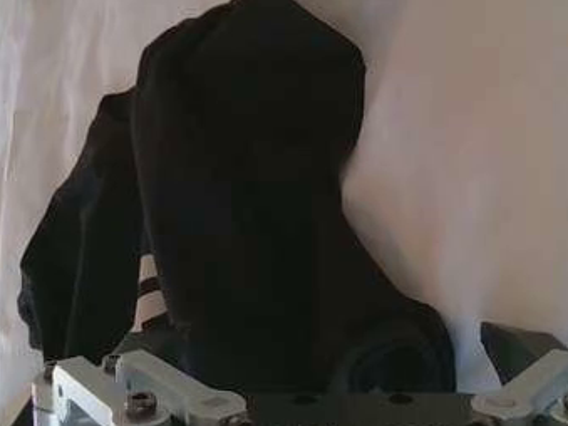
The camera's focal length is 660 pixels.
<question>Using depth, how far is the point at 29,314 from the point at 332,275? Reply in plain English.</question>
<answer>About 310 mm apart.</answer>
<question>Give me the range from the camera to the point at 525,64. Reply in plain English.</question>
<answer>That's 241 mm.</answer>
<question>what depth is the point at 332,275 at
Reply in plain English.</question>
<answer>Estimated at 271 mm.</answer>
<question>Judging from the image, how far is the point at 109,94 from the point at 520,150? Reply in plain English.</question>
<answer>Just about 365 mm.</answer>
